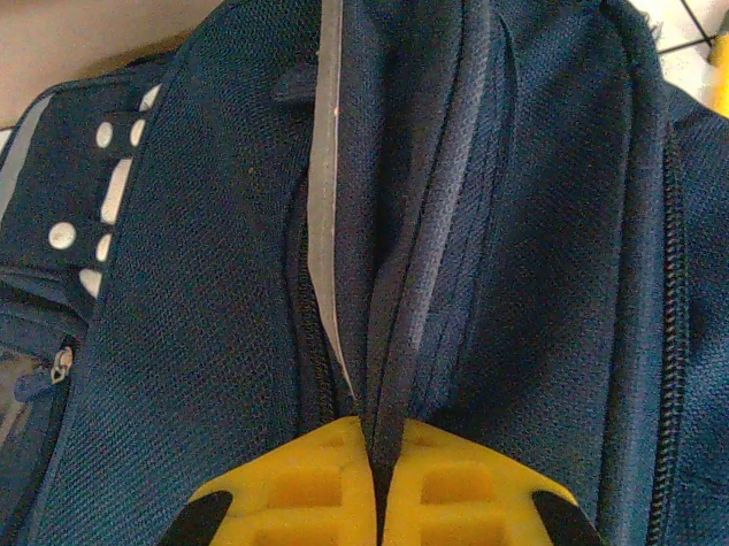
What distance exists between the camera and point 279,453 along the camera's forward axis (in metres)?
0.07

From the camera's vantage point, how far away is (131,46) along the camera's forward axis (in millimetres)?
340

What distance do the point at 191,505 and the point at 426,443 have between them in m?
0.04

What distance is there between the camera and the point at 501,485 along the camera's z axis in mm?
65

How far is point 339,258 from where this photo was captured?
0.289 feet

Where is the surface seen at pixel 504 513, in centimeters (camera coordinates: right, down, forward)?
(1.8, 3.1, 5.9)

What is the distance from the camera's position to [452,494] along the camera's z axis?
0.231 ft

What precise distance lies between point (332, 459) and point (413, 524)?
20 mm

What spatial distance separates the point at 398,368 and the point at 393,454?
0.01m

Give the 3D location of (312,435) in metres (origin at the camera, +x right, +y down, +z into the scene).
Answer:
(-0.009, 0.029, 0.081)

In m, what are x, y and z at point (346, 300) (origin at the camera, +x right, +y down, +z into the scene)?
(-0.003, 0.005, 0.088)

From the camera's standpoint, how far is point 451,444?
0.08 m

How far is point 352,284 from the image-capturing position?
0.09 m

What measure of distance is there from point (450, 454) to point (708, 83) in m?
0.47

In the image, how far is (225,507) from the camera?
60 mm

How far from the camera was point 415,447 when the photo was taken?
0.08 m

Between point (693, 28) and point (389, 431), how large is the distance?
0.51m
